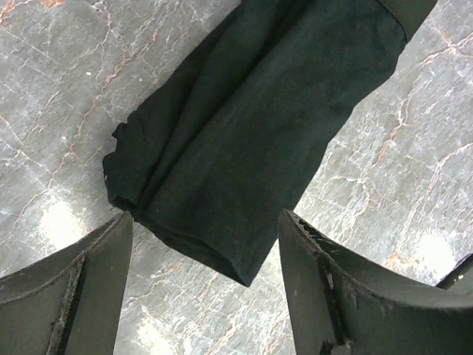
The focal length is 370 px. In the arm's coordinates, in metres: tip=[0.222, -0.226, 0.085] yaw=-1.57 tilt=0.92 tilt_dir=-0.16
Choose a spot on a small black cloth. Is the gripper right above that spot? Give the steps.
Small black cloth: at (221, 150)
Spot straight below the gripper: (183, 210)
Error right in the image ≈ 0.022 m
Error up in the image ≈ 0.034 m
Image right, in the arm's axes = (cos(yaw), sin(yaw)) = (cos(-1.57), sin(-1.57)) = (0.001, -1.000)
Image up, in the arm's axes = (-sin(yaw), cos(yaw)) = (1.000, 0.001)
Move = error right × image right + error up × image up = 0.022 × (0.001, -1.000) + 0.034 × (1.000, 0.001) = (0.034, -0.022) m
Target = tip + move = (0.222, -0.226) + (0.034, -0.022) = (0.256, -0.248) m
Distance to move = √(0.034² + (-0.022)²) = 0.040 m
Lined up (within 0.02 m)? 0.040 ≥ 0.02, so no
